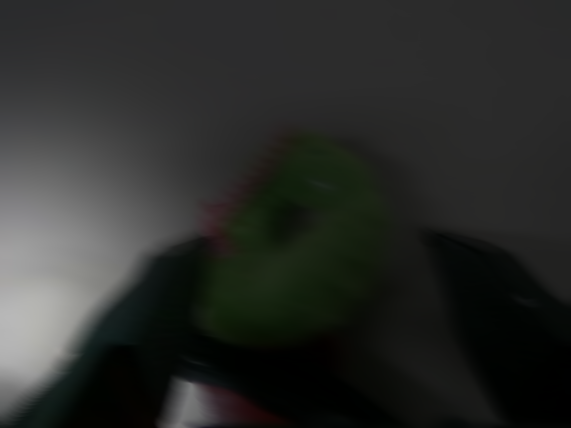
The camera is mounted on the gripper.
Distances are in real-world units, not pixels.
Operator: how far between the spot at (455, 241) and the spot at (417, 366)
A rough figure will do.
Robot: About 4 centimeters
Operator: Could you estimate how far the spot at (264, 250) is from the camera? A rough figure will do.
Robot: About 11 centimeters
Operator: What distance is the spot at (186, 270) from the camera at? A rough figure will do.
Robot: About 8 centimeters
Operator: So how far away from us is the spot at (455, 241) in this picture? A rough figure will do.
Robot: About 9 centimeters
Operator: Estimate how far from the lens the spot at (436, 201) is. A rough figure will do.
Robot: About 12 centimeters
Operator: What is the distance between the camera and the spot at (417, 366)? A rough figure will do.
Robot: About 10 centimeters
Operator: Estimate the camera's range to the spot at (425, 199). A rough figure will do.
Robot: About 12 centimeters
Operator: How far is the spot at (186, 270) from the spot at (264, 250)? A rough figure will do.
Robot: About 3 centimeters
